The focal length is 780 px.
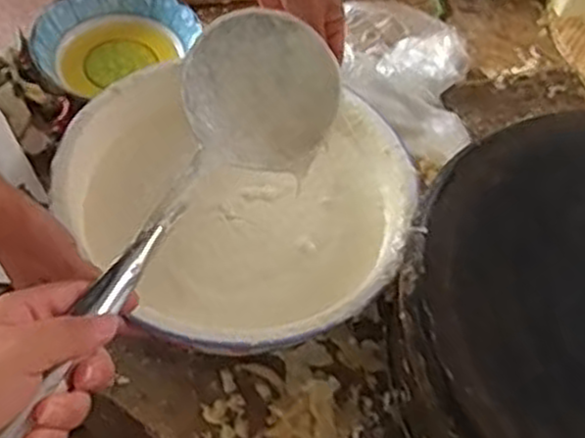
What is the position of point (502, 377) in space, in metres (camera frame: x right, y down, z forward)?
(0.134, 0.101, 0.509)

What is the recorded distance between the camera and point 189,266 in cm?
62.4

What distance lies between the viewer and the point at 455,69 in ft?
2.663

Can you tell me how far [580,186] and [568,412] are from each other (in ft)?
0.572

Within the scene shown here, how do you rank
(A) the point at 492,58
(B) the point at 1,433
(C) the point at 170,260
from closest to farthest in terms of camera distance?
1. (B) the point at 1,433
2. (C) the point at 170,260
3. (A) the point at 492,58

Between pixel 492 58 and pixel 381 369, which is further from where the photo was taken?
pixel 492 58

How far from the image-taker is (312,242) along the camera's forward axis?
653 mm

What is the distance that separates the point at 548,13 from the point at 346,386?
1.741 feet

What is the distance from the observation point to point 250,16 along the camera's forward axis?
0.548 meters

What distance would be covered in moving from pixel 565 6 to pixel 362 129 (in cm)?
35.8

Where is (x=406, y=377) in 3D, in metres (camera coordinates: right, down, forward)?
(0.084, 0.117, 0.586)

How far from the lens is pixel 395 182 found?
0.666 m

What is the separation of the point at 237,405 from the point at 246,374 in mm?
29

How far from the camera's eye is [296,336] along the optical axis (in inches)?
22.02

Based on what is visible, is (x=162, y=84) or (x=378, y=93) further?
(x=378, y=93)

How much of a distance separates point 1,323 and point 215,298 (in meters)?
0.252

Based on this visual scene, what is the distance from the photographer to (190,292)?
0.610 meters

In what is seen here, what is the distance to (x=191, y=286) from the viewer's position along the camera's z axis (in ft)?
2.012

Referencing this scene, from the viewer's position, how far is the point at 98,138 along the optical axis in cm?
67.5

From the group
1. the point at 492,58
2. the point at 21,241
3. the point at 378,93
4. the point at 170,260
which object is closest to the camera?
the point at 21,241

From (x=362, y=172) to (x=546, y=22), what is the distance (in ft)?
1.217

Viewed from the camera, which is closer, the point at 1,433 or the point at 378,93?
the point at 1,433

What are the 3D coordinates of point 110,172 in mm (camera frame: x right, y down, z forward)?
(-158, -40, 677)
